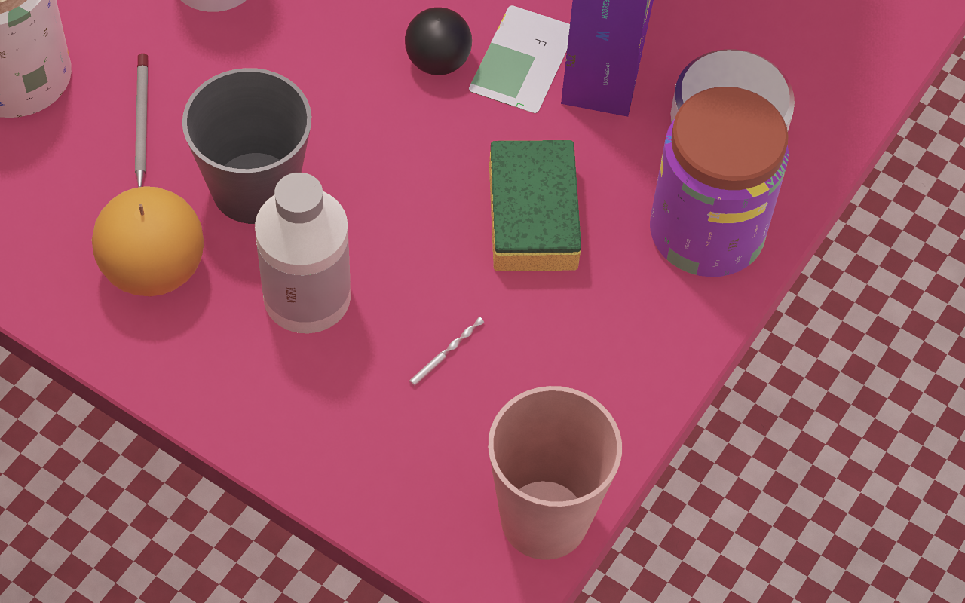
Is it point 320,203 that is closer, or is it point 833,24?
point 320,203

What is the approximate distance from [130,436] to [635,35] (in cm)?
100.3

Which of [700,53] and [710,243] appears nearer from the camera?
[710,243]

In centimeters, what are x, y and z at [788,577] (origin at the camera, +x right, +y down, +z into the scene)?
(32.4, 29.2, 212.4)

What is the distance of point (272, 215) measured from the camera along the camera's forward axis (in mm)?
1271

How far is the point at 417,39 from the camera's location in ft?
4.688

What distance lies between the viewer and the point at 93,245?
132.7cm

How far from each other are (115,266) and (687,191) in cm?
37.6

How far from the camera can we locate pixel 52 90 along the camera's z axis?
1.421 metres

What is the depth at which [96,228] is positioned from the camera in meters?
1.326

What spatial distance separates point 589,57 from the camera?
4.593 feet

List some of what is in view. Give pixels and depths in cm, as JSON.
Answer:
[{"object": "pen", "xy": [141, 117], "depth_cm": 142.5}, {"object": "bottle", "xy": [303, 255], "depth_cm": 127.1}]

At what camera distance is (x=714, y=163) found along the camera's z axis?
1284 mm

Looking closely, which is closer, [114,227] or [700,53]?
[114,227]

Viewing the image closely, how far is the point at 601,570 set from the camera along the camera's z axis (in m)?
2.122

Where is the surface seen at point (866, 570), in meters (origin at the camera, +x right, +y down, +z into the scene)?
(0.408, 0.285, 2.132)

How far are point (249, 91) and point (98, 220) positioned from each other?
0.452 ft

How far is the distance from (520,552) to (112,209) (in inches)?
13.75
